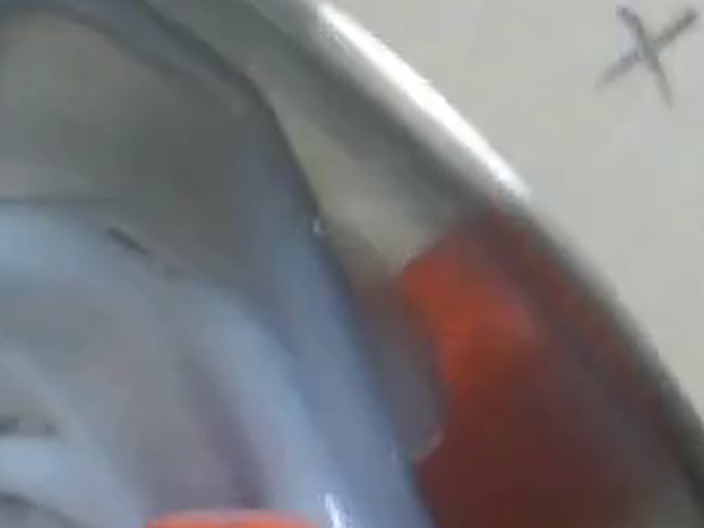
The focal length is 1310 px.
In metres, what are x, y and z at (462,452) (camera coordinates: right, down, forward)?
(0.010, 0.017, 0.118)

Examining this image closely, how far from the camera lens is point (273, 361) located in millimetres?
116

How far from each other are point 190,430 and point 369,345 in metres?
0.02

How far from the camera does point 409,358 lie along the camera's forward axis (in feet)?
0.38

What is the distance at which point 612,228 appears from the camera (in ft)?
0.38

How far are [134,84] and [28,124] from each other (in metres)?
0.01

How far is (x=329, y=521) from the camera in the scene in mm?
117

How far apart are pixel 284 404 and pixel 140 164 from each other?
2.5 centimetres

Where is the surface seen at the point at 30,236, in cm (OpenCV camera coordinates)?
(-2.9, -0.3, 11.6)

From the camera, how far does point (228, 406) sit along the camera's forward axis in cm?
11.7

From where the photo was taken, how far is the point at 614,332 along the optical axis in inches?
4.61

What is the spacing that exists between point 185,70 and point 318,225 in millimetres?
18

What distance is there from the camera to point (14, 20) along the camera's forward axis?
0.376ft

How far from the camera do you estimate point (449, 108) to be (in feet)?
0.37

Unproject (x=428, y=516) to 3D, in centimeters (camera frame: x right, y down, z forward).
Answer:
(0.7, 2.3, 11.8)

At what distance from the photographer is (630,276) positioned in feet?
0.38

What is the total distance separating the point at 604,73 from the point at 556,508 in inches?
1.50

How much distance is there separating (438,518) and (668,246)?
0.03 metres
